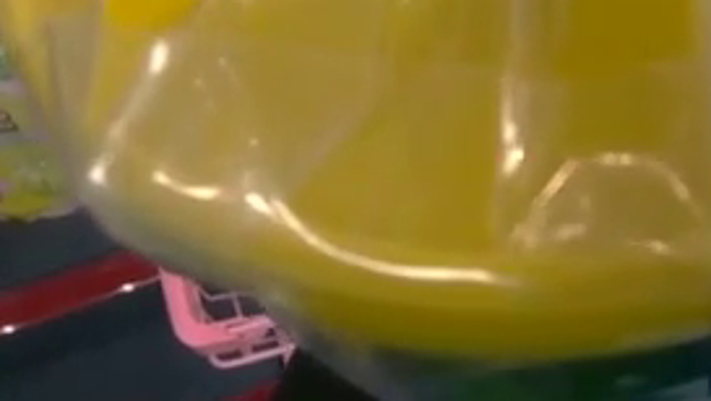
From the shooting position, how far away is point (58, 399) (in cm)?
120.6

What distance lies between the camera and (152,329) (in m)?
1.211

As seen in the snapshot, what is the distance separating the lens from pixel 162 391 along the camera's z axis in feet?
3.917

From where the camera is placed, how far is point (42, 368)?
3.999ft

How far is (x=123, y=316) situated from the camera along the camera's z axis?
1.222 metres
